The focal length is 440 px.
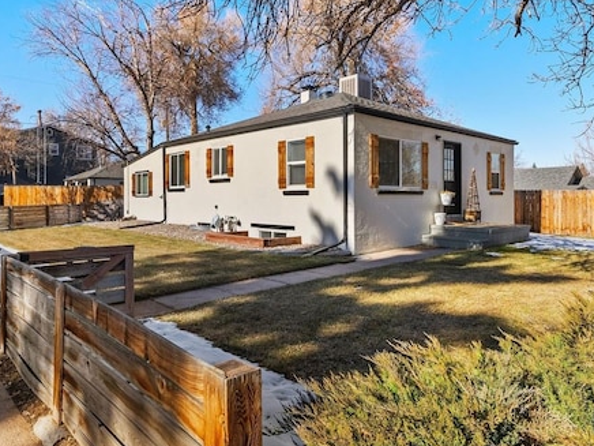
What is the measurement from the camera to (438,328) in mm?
4456

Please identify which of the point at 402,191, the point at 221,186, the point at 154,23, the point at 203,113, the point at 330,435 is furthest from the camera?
the point at 203,113

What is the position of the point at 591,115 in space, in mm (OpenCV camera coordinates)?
(4155, -1513, 5803)

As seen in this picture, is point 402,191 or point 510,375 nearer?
point 510,375

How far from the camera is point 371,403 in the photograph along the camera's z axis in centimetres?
146

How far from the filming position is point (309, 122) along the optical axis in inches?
419

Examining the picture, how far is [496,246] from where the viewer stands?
10.9 metres

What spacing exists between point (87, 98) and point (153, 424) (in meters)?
25.0

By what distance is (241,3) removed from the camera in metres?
4.95

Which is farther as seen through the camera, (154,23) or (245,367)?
(154,23)

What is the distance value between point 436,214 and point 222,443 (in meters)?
11.0

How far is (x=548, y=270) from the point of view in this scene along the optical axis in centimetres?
758

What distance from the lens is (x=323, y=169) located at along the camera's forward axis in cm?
1034

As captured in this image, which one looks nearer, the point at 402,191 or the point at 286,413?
the point at 286,413

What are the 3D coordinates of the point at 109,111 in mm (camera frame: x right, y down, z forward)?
(-9861, -5953, 23476)

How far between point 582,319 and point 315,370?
205 centimetres

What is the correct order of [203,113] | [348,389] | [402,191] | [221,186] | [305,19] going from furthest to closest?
1. [203,113]
2. [221,186]
3. [402,191]
4. [305,19]
5. [348,389]

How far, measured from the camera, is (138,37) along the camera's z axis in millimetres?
22409

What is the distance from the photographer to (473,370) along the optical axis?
154 centimetres

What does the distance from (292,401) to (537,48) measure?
6.23 m

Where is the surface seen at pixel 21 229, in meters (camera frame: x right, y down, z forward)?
(-10.63, 0.23, 17.63)

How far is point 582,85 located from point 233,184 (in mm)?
9529

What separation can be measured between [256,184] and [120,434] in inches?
409
